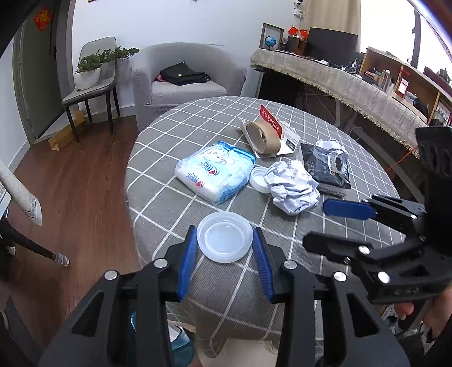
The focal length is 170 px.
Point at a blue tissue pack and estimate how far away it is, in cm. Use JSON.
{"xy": [216, 169], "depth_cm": 16.0}
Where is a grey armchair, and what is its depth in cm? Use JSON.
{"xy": [188, 93], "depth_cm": 90.9}
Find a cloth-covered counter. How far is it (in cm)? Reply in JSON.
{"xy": [353, 85], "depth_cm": 61.0}
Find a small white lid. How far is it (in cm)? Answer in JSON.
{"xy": [258, 179], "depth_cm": 17.6}
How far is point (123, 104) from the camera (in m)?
1.279
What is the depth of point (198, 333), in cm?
10.0
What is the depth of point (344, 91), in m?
0.682
